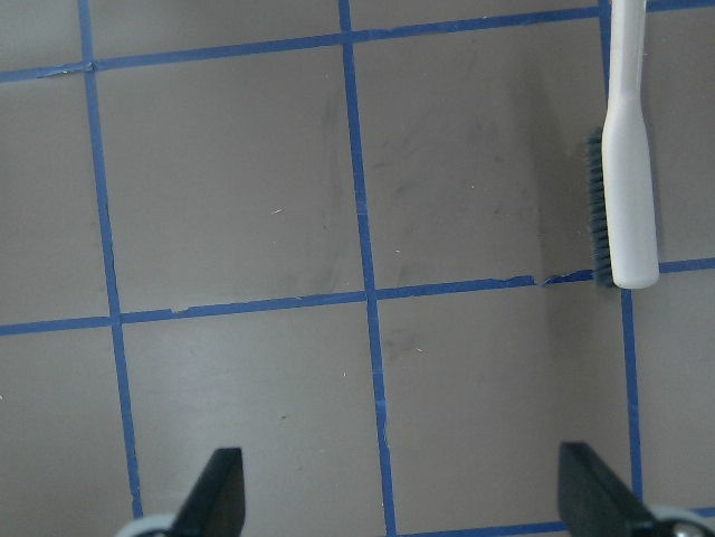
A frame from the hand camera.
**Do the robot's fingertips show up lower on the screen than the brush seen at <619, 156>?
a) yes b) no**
a) yes

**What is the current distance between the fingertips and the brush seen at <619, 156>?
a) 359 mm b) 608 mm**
a) 359 mm

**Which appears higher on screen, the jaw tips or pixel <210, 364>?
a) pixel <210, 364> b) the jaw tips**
a) pixel <210, 364>

